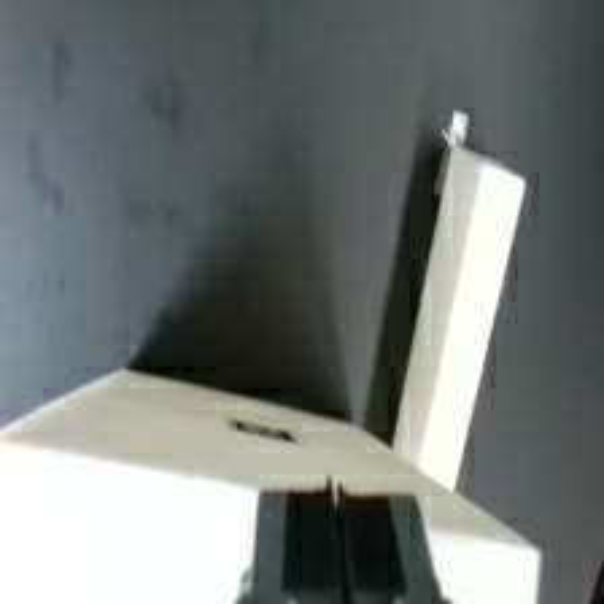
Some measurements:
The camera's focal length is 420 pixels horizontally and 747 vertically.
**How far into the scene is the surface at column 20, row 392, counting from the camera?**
approximately 20.3 centimetres

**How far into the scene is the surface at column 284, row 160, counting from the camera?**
approximately 19.8 centimetres

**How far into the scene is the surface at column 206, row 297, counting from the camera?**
approximately 20.6 centimetres

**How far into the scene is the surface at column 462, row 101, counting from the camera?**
approximately 20.5 centimetres

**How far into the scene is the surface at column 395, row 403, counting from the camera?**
approximately 23.3 centimetres

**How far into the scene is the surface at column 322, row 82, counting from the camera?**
approximately 19.4 centimetres

